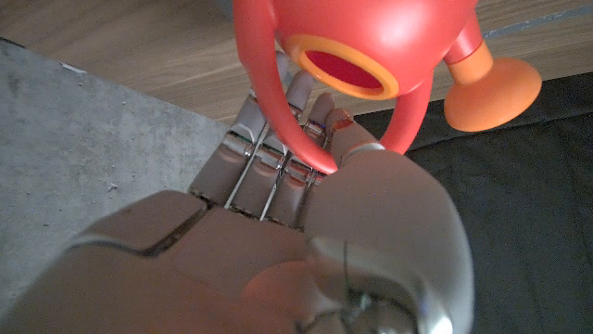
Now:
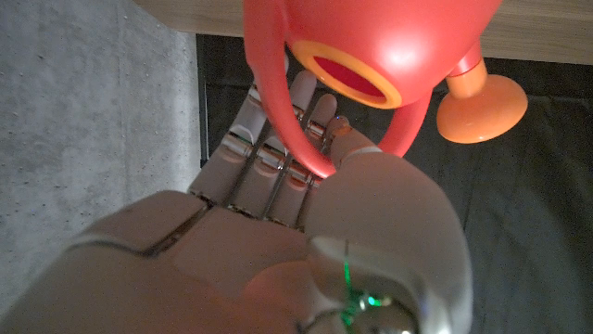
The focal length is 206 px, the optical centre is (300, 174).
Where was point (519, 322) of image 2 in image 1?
out of view
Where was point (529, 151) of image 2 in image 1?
out of view
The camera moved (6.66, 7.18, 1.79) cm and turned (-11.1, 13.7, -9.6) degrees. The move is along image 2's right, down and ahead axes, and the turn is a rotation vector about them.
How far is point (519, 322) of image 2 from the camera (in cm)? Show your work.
In image 1: out of view, so can't triangulate
Depth ~ 61.0 cm
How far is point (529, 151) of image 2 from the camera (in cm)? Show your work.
In image 1: out of view, so can't triangulate
Depth ~ 52.7 cm
